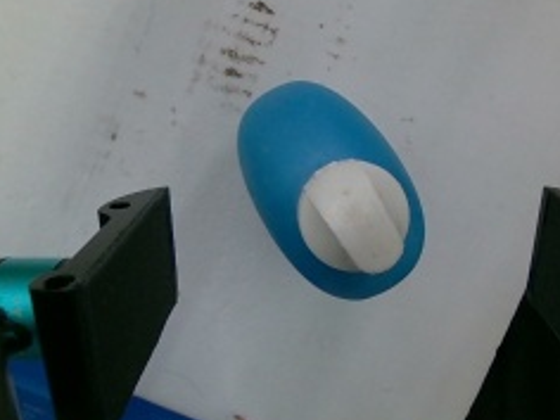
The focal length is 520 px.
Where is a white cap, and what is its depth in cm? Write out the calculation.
Position in the image: (352, 202)
Opposite edges: (299, 203), (408, 228)
Size in pixels = √((408 - 299)² + (228 - 203)²) = 112 px
Actual size ≈ 3.2 cm
Distance = focal length × actual size / size in pixels = 520 × 3.2 / 112 = 14.9 cm
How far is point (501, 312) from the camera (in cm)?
35.5
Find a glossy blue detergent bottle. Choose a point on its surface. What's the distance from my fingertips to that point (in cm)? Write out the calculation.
Where the fingertips would meet: at (352, 243), depth ≈ 11.4 cm
Glossy blue detergent bottle: at (323, 172), depth ≈ 15.5 cm
Ahead = object depth - fingertip depth = 15.5 - 11.4 = 4.1 cm
Right of the fingertips ≈ -0.5 cm
Down from the fingertips ≈ -1.9 cm
Total distance = √(ahead² + right² + down²) = √(4.1² + (-0.5)² + (-1.9)²) = 4.5 cm
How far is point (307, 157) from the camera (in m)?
0.16
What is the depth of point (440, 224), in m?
0.35
